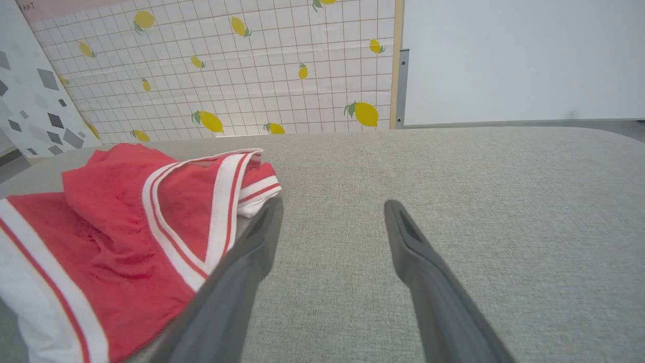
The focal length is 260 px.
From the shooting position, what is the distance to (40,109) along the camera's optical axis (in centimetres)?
104.0

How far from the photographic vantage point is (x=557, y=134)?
1.160 ft

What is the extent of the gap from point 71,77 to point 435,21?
135.7 cm

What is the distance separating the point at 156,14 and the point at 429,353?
1.062 meters

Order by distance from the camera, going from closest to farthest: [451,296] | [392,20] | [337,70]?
[451,296] → [392,20] → [337,70]

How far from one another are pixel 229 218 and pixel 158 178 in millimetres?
69

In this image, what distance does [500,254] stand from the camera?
0.188 metres

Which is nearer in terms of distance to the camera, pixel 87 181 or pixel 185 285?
pixel 185 285

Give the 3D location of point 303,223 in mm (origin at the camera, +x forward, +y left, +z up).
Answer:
(235, 17, -39)

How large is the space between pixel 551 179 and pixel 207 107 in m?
0.995

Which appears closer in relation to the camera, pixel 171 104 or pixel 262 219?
pixel 262 219

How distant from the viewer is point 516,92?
3.133 feet

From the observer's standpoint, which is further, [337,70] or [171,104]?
[171,104]

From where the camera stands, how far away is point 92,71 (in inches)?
35.89

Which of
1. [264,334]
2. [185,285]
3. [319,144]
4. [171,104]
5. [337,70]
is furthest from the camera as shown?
[171,104]

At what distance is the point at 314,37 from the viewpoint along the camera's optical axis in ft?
2.522

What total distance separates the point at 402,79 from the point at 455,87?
8.22 inches

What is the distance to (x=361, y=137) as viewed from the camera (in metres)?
0.397

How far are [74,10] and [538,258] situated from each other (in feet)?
4.282

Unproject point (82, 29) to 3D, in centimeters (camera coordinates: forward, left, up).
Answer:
(82.4, 81.3, 51.8)

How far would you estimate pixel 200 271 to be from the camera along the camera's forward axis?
0.191m

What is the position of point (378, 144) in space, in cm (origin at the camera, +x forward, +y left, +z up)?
(36.1, -8.0, 5.2)

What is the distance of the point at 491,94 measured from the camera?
3.183ft
